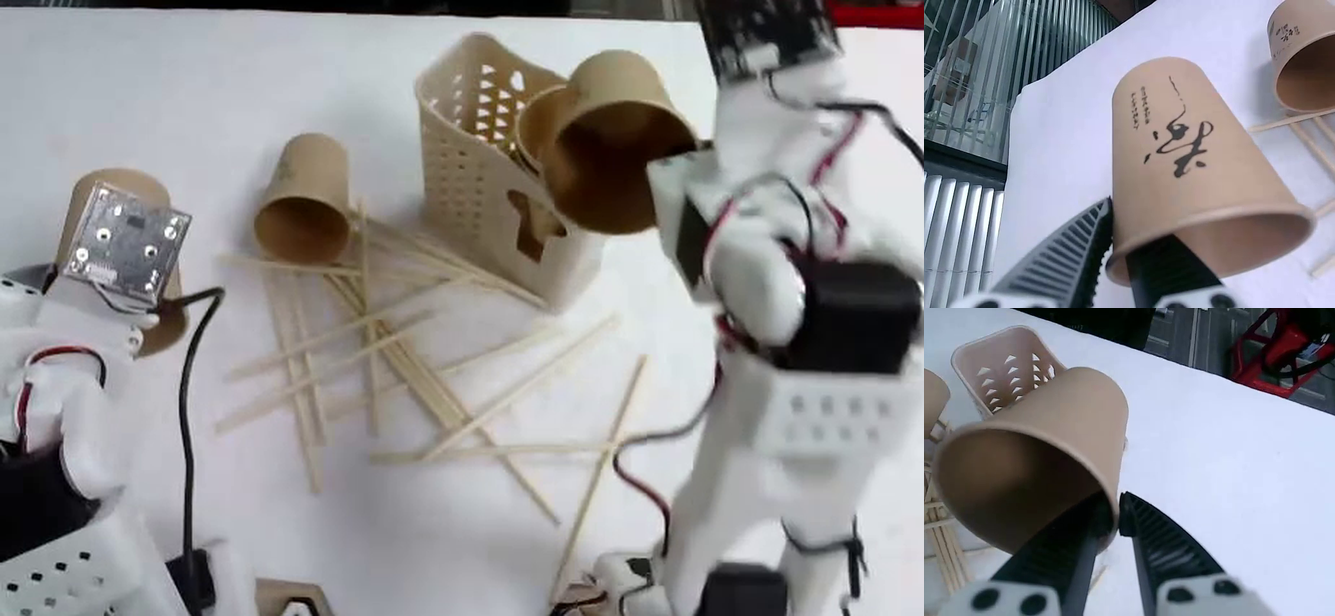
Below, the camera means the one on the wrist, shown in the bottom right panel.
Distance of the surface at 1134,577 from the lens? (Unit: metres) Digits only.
0.35
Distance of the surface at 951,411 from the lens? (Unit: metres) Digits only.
0.37
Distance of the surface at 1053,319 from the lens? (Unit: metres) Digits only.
0.75
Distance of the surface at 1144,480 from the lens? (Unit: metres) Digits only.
0.40
